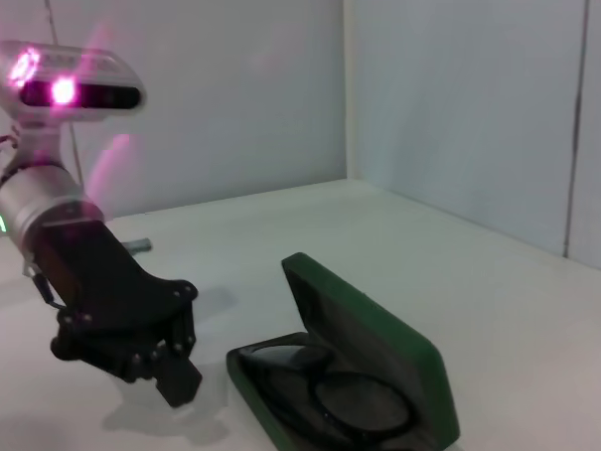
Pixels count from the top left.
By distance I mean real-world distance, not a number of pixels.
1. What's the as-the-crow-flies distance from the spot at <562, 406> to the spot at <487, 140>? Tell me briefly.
I get 35.2 centimetres.
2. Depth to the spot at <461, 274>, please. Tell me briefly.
It's roughly 61.0 centimetres from the lens.
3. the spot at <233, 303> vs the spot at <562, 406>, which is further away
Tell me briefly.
The spot at <233, 303> sits farther back.
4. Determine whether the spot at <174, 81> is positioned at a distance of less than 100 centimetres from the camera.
yep
